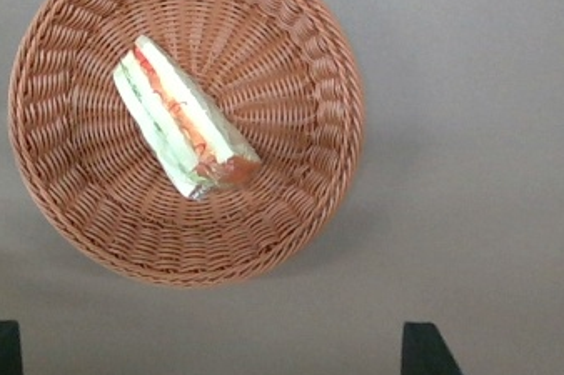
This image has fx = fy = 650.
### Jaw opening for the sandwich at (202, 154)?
5.7 cm

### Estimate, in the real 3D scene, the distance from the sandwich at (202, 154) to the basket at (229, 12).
14.7 cm

